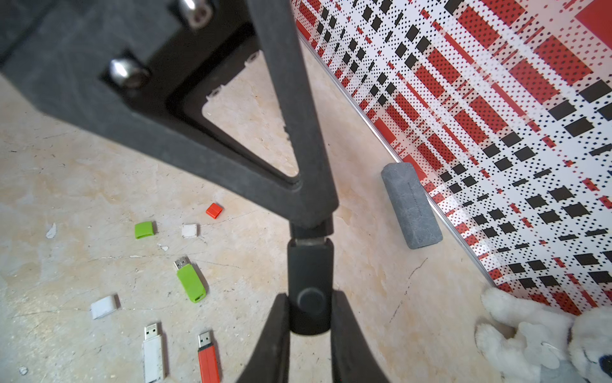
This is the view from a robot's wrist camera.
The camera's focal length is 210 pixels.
Q: Actual length of the black usb drive, please.
a) 4.0 centimetres
b) 1.2 centimetres
c) 2.1 centimetres
d) 0.6 centimetres
A: a)
Q: Set the gripper width for the black usb drive: how wide is it?
a) 3.9 centimetres
b) 1.8 centimetres
A: b)
Q: Tell me how far into the scene the black usb drive sits, measured from the camera.
a) 6.1 centimetres
b) 8.6 centimetres
c) 4.3 centimetres
d) 12.3 centimetres
A: b)
